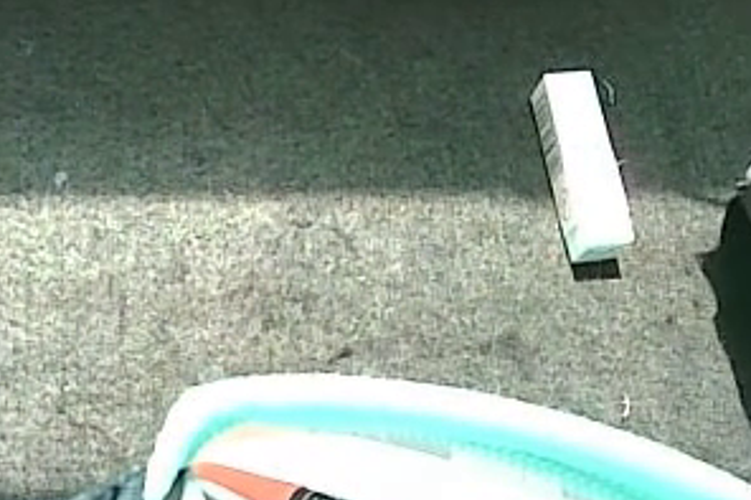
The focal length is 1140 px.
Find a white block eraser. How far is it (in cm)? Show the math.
Pixel: (582, 168)
Edge pixels: (558, 71), (604, 258)
Apparent size = √((604 − 558)² + (258 − 71)²) = 193 px
Real size ≈ 6.0 cm
Depth = focal length × real size ÷ apparent size = 1140 × 6.0 ÷ 193 = 35.4 cm
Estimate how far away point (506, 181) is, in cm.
34.7
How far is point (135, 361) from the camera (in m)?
0.327
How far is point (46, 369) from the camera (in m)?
0.326
